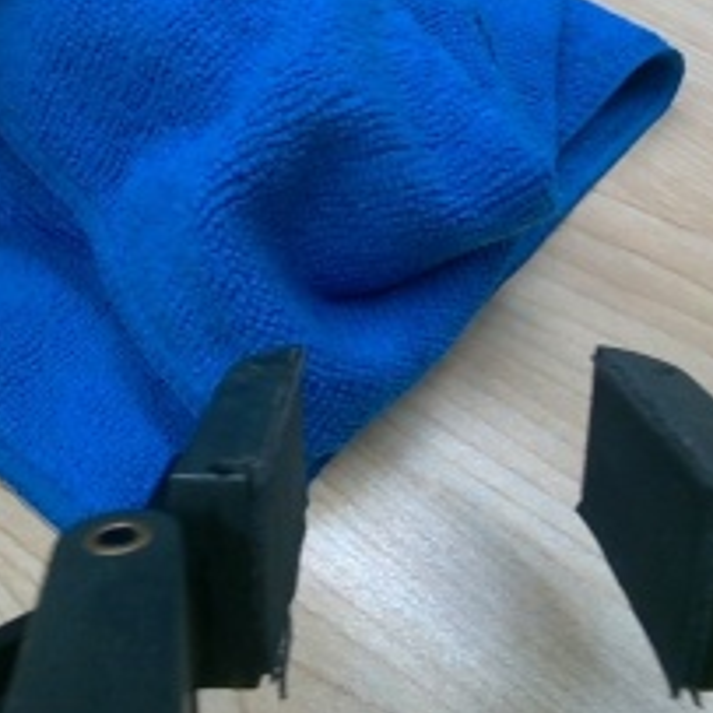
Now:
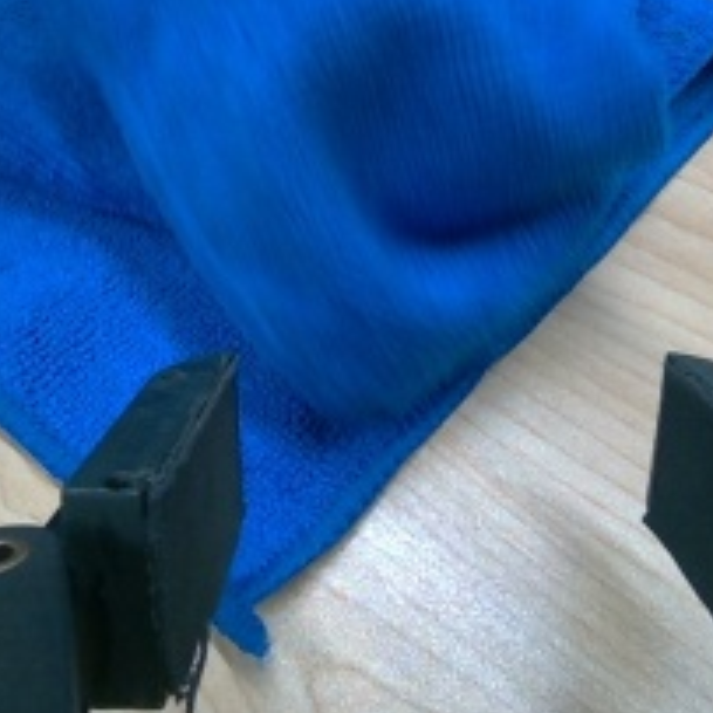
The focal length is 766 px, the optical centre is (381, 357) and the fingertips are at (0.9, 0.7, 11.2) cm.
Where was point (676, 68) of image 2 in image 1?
[589, 92]
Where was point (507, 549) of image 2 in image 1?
[436, 550]
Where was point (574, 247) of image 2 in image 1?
[484, 279]
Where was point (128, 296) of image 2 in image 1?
[74, 311]
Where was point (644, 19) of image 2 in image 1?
[563, 44]
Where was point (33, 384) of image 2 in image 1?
out of view
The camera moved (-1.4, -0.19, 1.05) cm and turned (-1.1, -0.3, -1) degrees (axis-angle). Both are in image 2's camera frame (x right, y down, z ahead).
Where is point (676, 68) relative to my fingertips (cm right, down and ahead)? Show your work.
Same point in image 1: (589, 92)
Lens distortion: small
Without the rotation = (589, 92) rotated by (1.1, 0.3, 1) degrees = (600, 79)
Disparity in x = 600 - 676 = -76 px
Pixels from centre = 600 - 381 = 219 px
Depth = (focal length * move right - pixels from centre * move ahead) / disparity = (766 * (-1.4) - 219 * 1.05) / (-76) = (-1072.4 - 229.95) / (-76) = -1302.35 / (-76) = 17.1 cm
Right of the camera = (x - centre x) * depth / focal length = (676 - 381) * 17.1 / 766 = 6.6 cm
Down from the camera = (y - centre y) * depth / focal length = (68 - 357) * 17.1 / 766 = -6.5 cm
From the fingertips = (right, down, depth) - fingertips = (6.6, -6.5, 17.1) - (0.9, 0.7, 11.2) = (5.7, -7.2, 5.9) cm
Between the fingers? no
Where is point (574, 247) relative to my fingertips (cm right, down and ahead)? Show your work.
Same point in image 1: (484, 279)
Lens distortion: small
Without the rotation = (484, 279) rotated by (1.1, 0.3, 1) degrees = (490, 266)
Disparity in x = 490 - 574 = -84 px
Pixels from centre = 490 - 381 = 109 px
Depth = (focal length * move right - pixels from centre * move ahead) / disparity = (766 * (-1.4) - 109 * 1.05) / (-84) = (-1072.4 - 114.45) / (-84) = -1186.85 / (-84) = 14.1 cm
Right of the camera = (x - centre x) * depth / focal length = (574 - 381) * 14.1 / 766 = 3.6 cm
Down from the camera = (y - centre y) * depth / focal length = (247 - 357) * 14.1 / 766 = -2.0 cm
From the fingertips = (right, down, depth) - fingertips = (3.6, -2.0, 14.1) - (0.9, 0.7, 11.2) = (2.7, -2.7, 2.9) cm
Between the fingers? no
